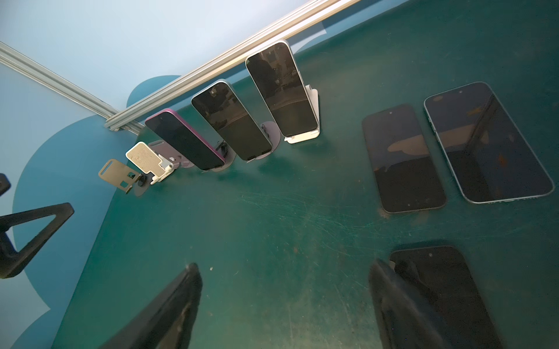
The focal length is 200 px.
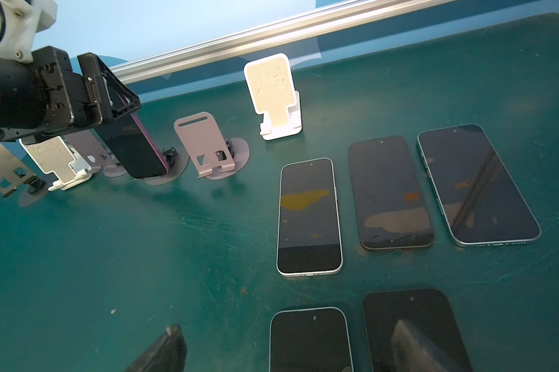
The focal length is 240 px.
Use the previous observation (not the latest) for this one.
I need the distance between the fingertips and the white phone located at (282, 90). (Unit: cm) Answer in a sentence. The distance from the fingertips to the white phone located at (282, 90) is 26.2cm.
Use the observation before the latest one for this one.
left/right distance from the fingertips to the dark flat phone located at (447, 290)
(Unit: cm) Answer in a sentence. Taken left-right from the claw, the dark flat phone located at (447, 290) is located 17.1cm to the right.
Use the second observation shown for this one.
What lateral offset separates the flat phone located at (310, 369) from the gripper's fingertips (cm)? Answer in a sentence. Laterally, the flat phone located at (310, 369) lies away from the gripper tips by 2.4cm to the right.
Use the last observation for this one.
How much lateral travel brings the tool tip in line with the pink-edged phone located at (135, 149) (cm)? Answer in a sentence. To be in line with the pink-edged phone located at (135, 149), the fingertips should slide 20.8cm to the left.
